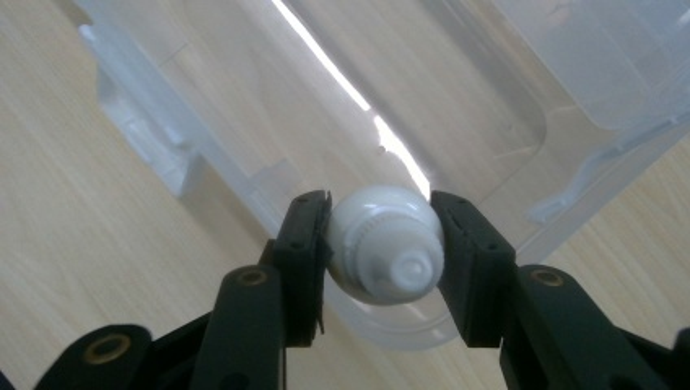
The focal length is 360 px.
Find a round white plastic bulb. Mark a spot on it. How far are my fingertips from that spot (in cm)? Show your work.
Where the fingertips would meet: pixel (372, 215), depth ≈ 11.2 cm
Round white plastic bulb: pixel (384, 234), depth ≈ 7.9 cm
Ahead = object depth - fingertip depth = 7.9 - 11.2 = -3.3 cm
Right of the fingertips ≈ 0.0 cm
Down from the fingertips ≈ 0.2 cm
Distance = sqrt(ahead^2 + right^2 + down^2) = sqrt((-3.3)^2 + 0.0^2 + 0.2^2) = 3.3 cm
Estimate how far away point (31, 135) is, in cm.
23.4
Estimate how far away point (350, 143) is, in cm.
24.3
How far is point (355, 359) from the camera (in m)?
0.240
